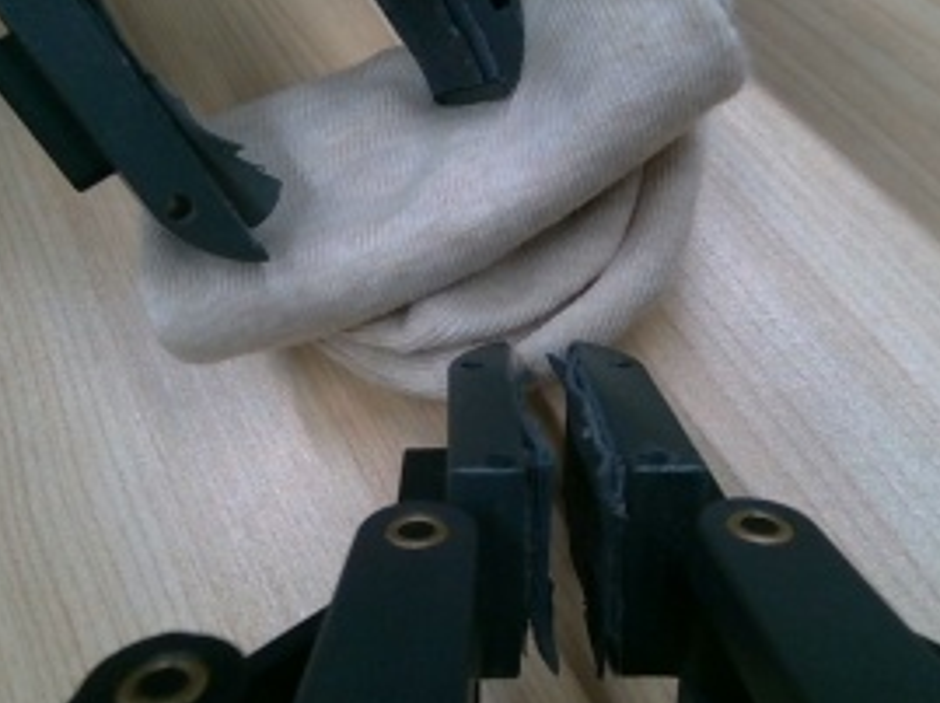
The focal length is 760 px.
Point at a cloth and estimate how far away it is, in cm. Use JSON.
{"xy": [476, 222], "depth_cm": 10.0}
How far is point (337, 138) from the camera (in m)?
0.115
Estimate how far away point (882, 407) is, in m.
0.108
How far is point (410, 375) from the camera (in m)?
0.112
